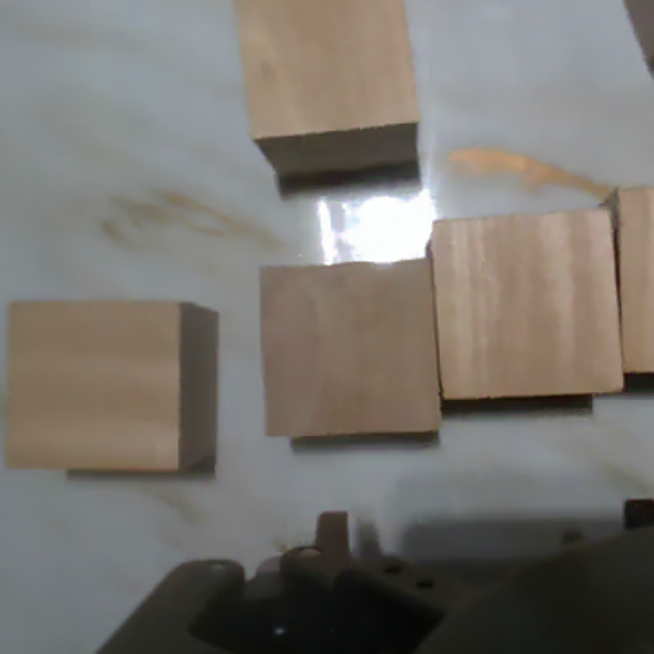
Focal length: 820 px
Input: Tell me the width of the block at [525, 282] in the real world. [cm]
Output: I'd estimate 5.9 centimeters.
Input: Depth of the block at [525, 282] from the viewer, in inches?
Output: About 10.7 inches.
